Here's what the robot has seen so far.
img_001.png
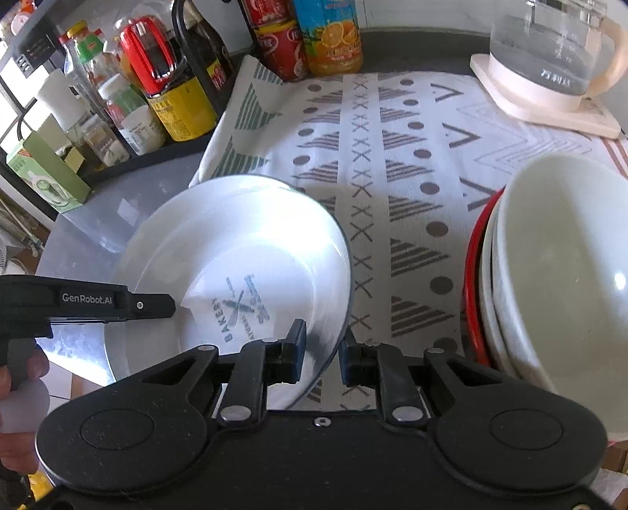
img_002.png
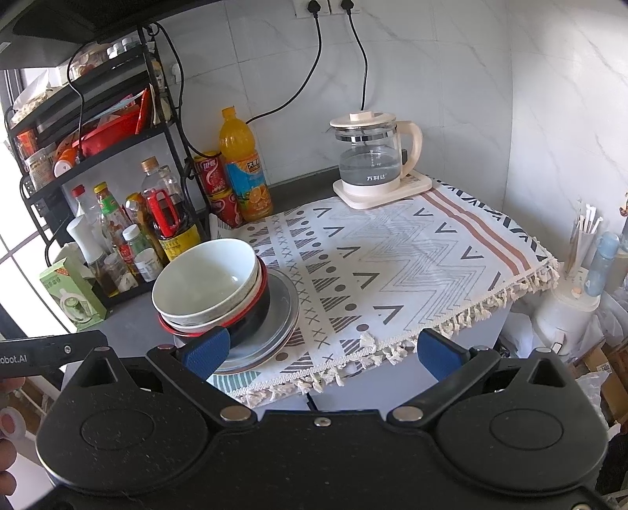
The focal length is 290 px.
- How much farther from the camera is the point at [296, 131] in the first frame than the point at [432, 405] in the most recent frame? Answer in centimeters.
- 25.3 cm
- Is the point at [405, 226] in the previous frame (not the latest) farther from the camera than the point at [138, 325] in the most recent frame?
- no
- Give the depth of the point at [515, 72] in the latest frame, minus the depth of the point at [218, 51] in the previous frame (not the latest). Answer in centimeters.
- 46.1 cm
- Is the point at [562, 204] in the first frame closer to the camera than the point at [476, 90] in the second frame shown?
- yes
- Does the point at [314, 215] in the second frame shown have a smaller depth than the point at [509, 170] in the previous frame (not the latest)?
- no
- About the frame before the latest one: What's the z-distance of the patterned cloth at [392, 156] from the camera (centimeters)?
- about 26.9 cm
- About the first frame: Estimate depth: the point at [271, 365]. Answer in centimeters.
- about 9.3 cm
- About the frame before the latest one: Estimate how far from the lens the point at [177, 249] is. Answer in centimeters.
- about 20.8 cm
